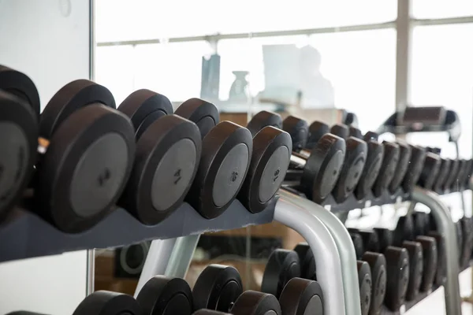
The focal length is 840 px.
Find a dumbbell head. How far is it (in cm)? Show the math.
Position in the image: (221, 168)
Edges: (203, 216), (236, 124)
Apparent span = √((236 − 203)² + (216 − 124)²) = 98 px
True span ≈ 15.5 cm
Depth = focal length × true span / apparent span = 840 × 15.5 / 98 = 132.9 cm
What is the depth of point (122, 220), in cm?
118.0
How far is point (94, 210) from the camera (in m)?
1.108
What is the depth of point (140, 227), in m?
1.211
